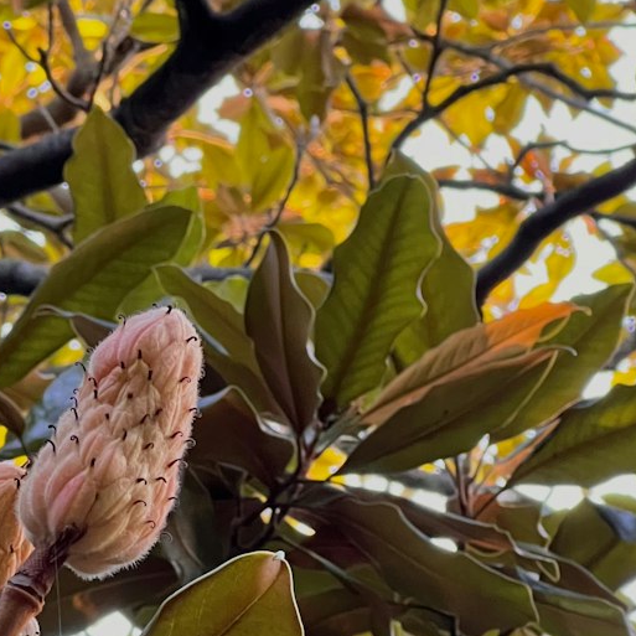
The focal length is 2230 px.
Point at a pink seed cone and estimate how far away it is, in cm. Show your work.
Location: (118, 446)
Edge pixels: (72, 569), (171, 308)
Size in pixels = √((171 - 72)² + (569 - 308)²) = 279 px
True size ≈ 9.8 cm
Distance from the camera = focal length × true size / size in pixels = 2230 × 9.8 / 279 = 78.3 cm
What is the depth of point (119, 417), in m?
0.774
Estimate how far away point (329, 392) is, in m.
1.252
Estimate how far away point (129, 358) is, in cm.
78.4
